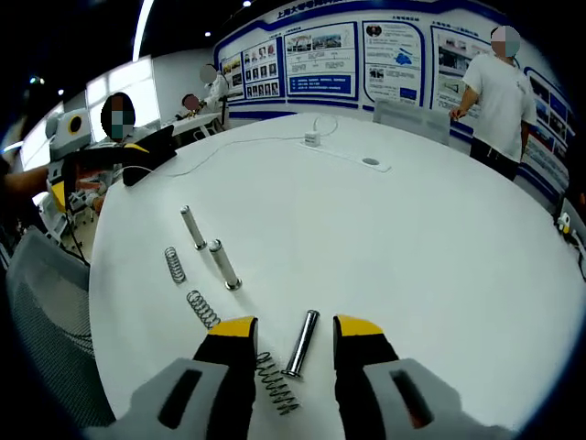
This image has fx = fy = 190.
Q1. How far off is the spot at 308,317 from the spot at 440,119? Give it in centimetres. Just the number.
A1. 109.0

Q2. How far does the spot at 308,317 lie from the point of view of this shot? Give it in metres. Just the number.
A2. 0.144

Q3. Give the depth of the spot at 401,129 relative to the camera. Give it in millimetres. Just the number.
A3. 779

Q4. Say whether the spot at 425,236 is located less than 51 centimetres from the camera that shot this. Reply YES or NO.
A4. YES

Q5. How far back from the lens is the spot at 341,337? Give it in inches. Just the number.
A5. 3.3

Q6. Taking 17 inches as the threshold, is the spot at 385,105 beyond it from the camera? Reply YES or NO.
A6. YES

